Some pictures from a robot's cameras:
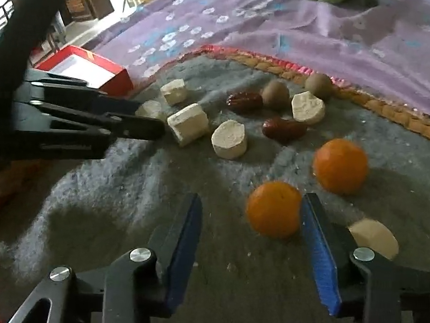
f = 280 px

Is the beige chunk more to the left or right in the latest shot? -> right
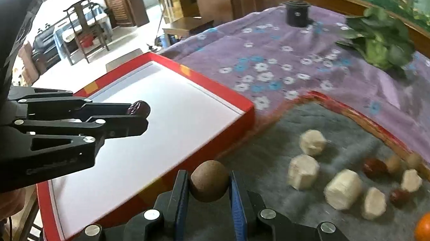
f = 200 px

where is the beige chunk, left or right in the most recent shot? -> right
